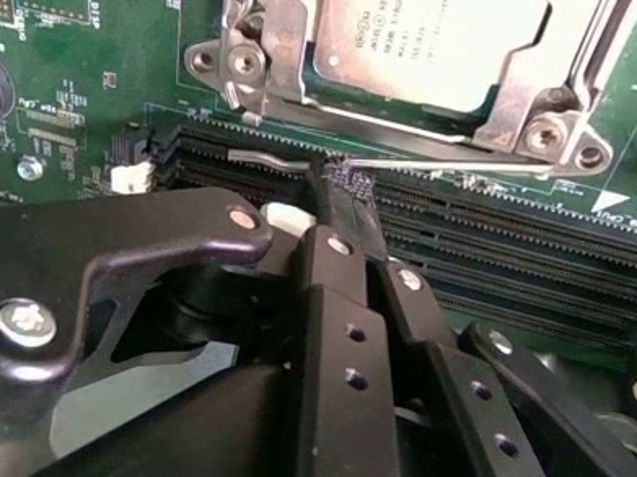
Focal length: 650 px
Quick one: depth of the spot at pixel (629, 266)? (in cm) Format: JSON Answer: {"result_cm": 16.5}
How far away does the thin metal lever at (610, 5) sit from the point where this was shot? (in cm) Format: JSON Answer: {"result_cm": 12.7}
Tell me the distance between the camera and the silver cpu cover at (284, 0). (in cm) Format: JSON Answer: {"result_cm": 13.7}
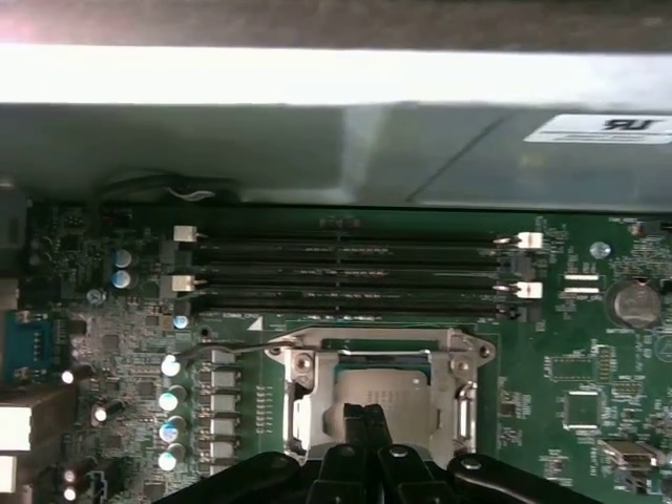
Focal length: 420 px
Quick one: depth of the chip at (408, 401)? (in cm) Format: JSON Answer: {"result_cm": 17.8}
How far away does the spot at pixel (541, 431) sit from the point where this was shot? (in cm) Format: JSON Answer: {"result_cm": 18.6}
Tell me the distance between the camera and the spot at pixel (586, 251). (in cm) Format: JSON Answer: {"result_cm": 18.8}
